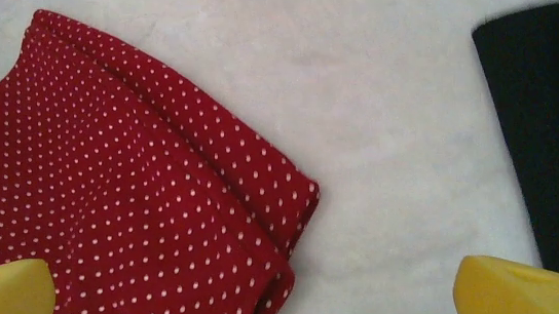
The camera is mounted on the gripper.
How far apart are the fingertips and the cloth at x=94, y=164?
about 29.2 cm

